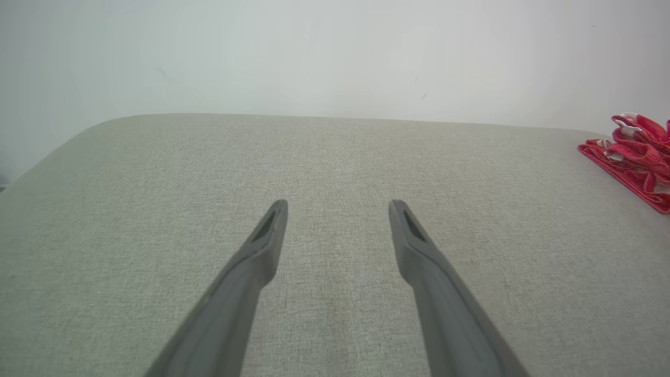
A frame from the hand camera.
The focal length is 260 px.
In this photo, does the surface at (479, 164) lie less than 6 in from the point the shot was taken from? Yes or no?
no

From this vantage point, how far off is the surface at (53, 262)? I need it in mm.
178 mm

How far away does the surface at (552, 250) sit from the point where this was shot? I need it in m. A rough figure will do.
0.22 m

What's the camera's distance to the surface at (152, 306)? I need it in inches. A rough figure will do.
6 in

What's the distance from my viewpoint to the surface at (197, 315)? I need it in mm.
60 mm

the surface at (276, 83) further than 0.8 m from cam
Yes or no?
no

